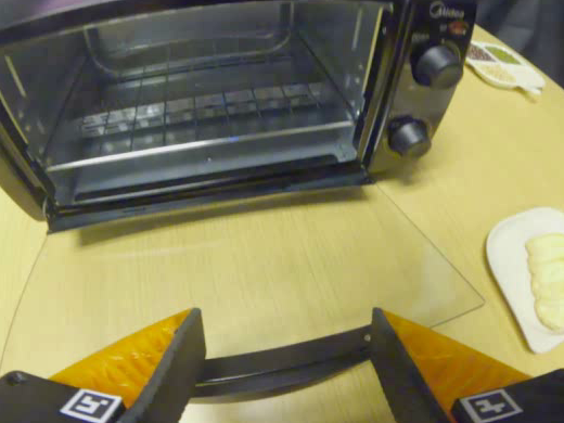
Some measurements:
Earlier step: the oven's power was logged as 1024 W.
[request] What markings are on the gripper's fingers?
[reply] Each finger has a square black-and-white tag on it.
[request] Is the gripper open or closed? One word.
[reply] Open
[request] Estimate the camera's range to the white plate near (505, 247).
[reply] Around 26.3 centimetres.
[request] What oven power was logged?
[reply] The logged oven power was 1024 W.
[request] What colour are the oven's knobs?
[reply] Black
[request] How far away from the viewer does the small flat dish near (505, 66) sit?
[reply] Around 46.0 centimetres.
